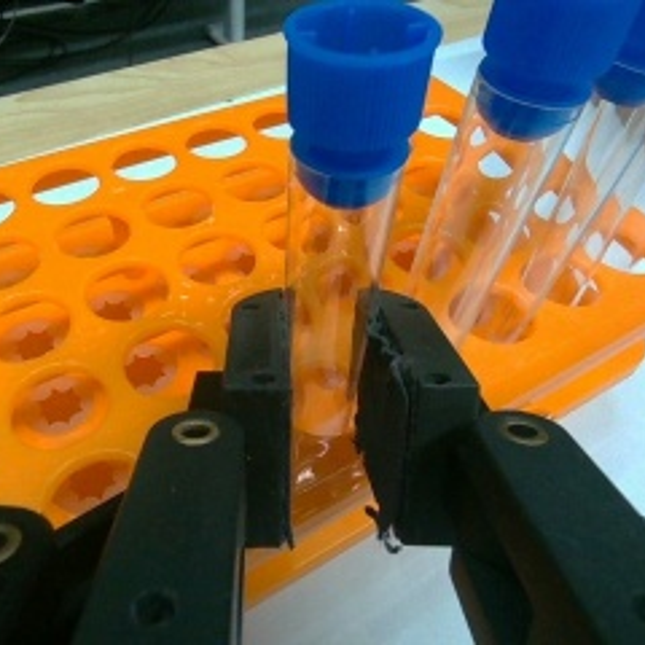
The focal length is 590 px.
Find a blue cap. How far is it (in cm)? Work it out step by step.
Location: (361, 41)
Edge pixels: (288, 103), (423, 103)
Size in pixels = 423 - 288 = 135 px
Real size ~ 1.3 cm
Depth = focal length * real size / size in pixels = 590 * 1.3 / 135 = 5.7 cm
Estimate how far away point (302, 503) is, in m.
0.090
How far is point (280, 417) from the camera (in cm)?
7.6
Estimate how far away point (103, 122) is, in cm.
30.4
